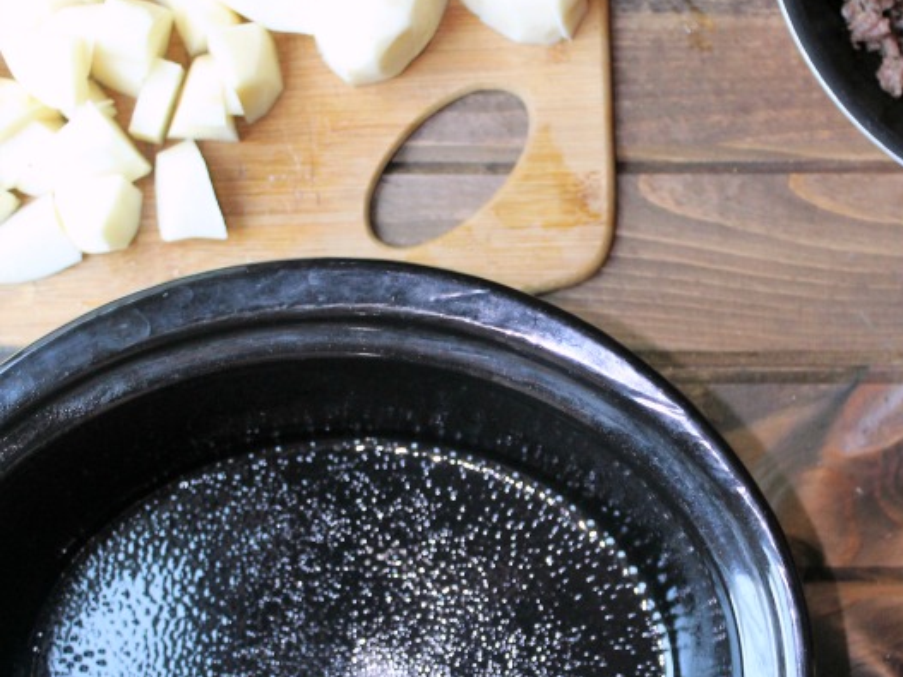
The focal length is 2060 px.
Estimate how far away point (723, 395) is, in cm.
80.6
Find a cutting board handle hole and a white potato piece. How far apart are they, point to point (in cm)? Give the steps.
Cutting board handle hole: pixel (446, 149), depth ≈ 80.1 cm
White potato piece: pixel (376, 0), depth ≈ 76.8 cm
Gap across the image ≈ 5.7 cm
Depth gap = 80.1 - 76.8 = 3.3 cm
Total distance = √(gap across the image² + depth gap²) = √(5.7² + 3.3²) = 6.6 cm
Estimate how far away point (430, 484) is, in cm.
80.3
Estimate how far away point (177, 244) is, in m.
0.791
